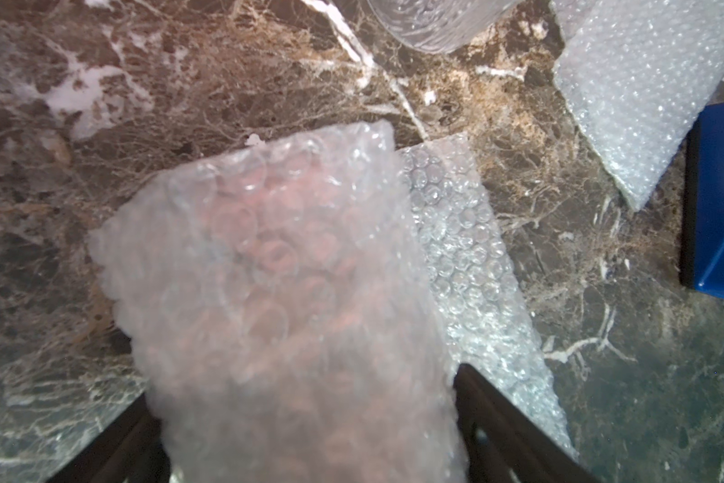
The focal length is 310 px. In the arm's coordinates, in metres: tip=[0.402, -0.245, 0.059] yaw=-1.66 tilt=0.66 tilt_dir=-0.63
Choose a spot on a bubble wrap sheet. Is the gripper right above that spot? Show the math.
Bubble wrap sheet: pixel (649, 54)
Where the gripper would land: (280, 337)
Gap right in the picture ≈ 0.280 m
Gap up in the picture ≈ 0.169 m
Picture right, in the arm's axes = (cos(yaw), sin(yaw)) = (cos(-1.66), sin(-1.66)) = (-0.089, -0.996)
Picture up, in the arm's axes = (-sin(yaw), cos(yaw)) = (0.996, -0.089)
Move = gap right × picture right + gap up × picture up = 0.280 × (-0.089, -0.996) + 0.169 × (0.996, -0.089) = (0.143, -0.294) m
Goal = tip + move = (0.402, -0.245) + (0.143, -0.294) = (0.545, -0.539) m
Length of the move = √(0.143² + (-0.294)²) = 0.327 m
Lined up (within 0.02 m)? 0.327 ≥ 0.02, so no
